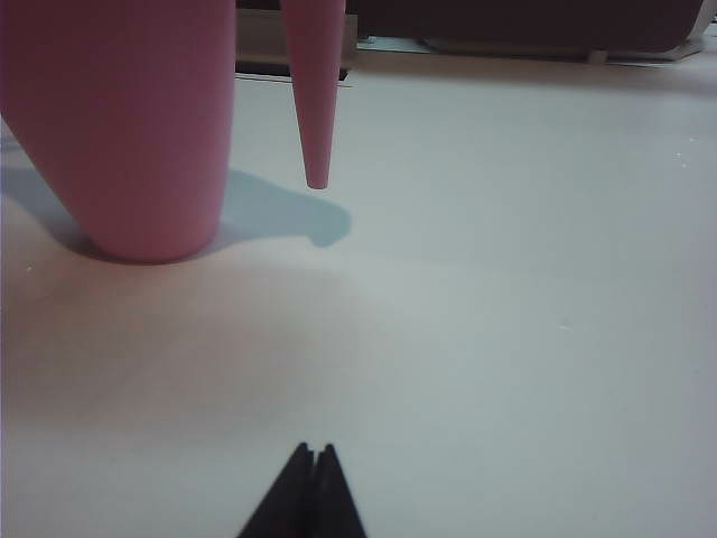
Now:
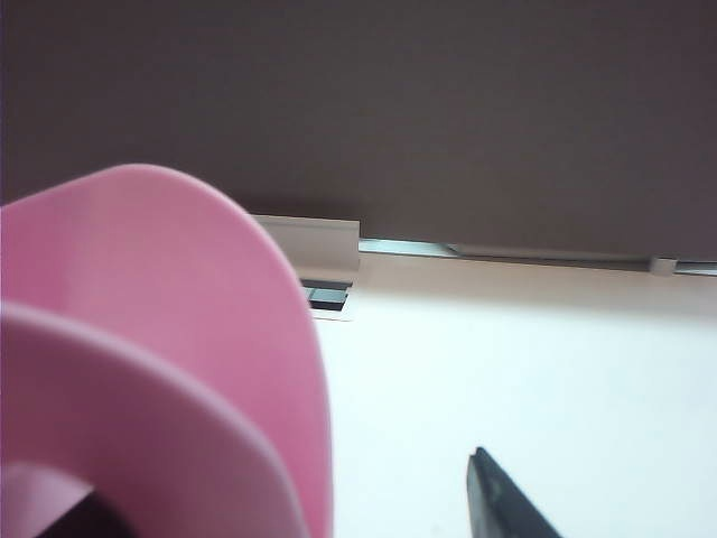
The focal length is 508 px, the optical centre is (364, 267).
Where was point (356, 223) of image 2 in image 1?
[355, 17]
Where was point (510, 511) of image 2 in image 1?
on the gripper
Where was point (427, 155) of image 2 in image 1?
out of view
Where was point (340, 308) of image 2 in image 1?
[342, 79]
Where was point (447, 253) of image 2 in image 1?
[424, 49]
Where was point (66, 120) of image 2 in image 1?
out of view
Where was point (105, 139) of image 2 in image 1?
out of view
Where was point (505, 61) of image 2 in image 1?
out of view
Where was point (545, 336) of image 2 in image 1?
[491, 95]
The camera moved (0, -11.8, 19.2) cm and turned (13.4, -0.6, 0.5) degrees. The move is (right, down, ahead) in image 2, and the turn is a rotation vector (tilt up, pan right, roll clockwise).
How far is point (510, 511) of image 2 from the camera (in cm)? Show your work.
Same point in image 1: it moves with the camera, so can't triangulate
Estimated depth ≈ 8.0 cm
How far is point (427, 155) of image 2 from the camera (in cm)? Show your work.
Same point in image 1: out of view, so can't triangulate
Estimated depth ≈ 52.5 cm
